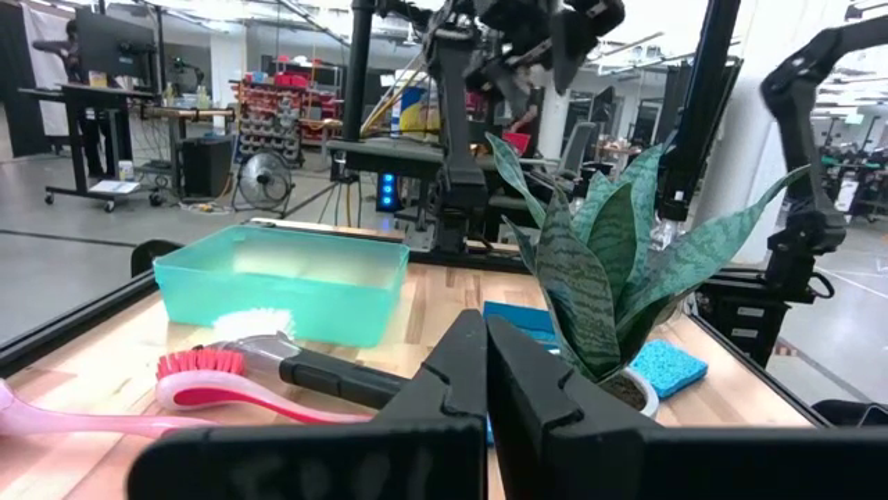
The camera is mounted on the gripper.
With the camera unmoved, the horizontal direction the blue sponge @ (x=670, y=368) must move in to be centred is left.
the blue sponge @ (x=670, y=368) is the destination; in depth from the camera, the plant @ (x=627, y=304) goes farther
Looking at the plant @ (x=627, y=304), you'd find the gripper off to the left in this shot.
